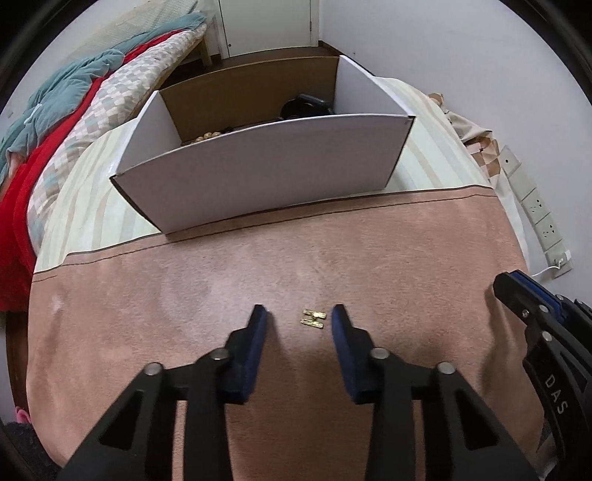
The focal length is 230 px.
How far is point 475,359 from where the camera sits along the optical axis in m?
0.107

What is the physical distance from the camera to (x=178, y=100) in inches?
6.02

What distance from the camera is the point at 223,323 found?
0.126m

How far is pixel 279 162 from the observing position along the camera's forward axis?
11.9 cm

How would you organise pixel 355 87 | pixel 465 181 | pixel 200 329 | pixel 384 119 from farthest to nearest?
1. pixel 465 181
2. pixel 355 87
3. pixel 200 329
4. pixel 384 119

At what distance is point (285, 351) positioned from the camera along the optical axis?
11.9 cm

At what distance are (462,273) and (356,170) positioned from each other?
0.354 feet

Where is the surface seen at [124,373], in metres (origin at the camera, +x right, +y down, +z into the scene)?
(-0.123, 0.086, 0.107)

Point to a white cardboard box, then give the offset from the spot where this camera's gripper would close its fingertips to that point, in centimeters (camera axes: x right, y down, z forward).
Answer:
(259, 174), offset (-2.2, -7.9, -0.7)

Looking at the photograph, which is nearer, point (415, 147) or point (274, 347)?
point (274, 347)

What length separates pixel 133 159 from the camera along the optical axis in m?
0.108

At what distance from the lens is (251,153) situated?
0.108m

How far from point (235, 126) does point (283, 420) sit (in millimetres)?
248

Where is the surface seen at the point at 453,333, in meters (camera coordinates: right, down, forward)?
(0.102, 0.054, 0.117)

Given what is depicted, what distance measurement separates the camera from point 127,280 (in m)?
0.137

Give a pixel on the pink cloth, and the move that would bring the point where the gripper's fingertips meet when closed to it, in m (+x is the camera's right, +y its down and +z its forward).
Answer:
[185,296], offset (-0.073, -0.006, 0.002)

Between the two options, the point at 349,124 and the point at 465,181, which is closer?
the point at 349,124

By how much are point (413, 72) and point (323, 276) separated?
1165 millimetres

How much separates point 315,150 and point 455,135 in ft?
0.778
